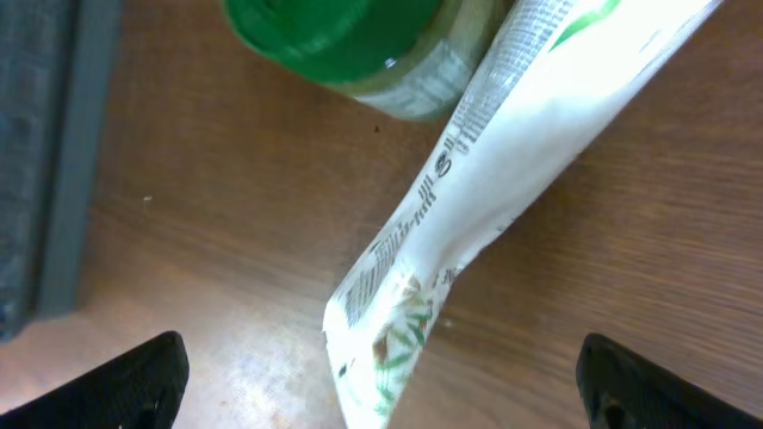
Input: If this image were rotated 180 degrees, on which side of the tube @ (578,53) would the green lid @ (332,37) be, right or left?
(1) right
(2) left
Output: 1
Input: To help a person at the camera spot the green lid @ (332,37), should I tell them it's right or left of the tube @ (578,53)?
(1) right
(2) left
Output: 2
